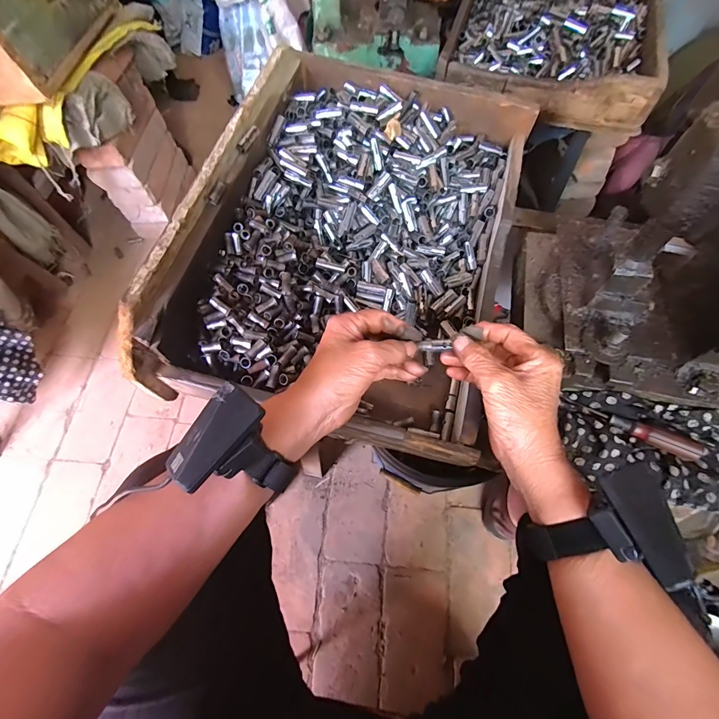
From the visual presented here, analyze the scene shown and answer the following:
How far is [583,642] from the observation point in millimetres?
245

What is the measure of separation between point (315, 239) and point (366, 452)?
475 mm

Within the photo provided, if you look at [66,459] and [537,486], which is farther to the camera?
[66,459]

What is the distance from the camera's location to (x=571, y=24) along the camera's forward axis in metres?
0.596

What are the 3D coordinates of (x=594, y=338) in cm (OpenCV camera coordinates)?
(25.6, -2.2, 40.4)

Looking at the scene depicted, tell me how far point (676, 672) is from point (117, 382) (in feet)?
3.288

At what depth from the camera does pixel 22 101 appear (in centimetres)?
65.0

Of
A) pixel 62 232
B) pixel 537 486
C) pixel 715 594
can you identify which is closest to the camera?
pixel 537 486

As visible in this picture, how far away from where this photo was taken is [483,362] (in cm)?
31.1

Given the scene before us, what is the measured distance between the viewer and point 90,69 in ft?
2.364

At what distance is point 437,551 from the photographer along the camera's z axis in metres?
0.712

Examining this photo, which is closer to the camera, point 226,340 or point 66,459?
point 226,340

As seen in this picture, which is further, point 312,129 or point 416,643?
point 416,643

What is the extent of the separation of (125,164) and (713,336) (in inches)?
42.98

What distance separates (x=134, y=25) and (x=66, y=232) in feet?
1.651

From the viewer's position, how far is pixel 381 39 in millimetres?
627

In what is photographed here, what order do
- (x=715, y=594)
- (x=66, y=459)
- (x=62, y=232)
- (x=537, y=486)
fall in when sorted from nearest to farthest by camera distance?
(x=537, y=486) → (x=715, y=594) → (x=66, y=459) → (x=62, y=232)

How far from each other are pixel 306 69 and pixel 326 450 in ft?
2.150

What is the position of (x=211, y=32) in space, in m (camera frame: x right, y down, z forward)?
(-0.560, -1.233, 1.396)

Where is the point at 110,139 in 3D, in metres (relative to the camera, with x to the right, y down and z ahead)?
(-0.539, -0.477, 0.802)

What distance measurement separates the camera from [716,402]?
396 mm

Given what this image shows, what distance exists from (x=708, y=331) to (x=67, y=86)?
105.6 centimetres

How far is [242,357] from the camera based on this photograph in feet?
1.333
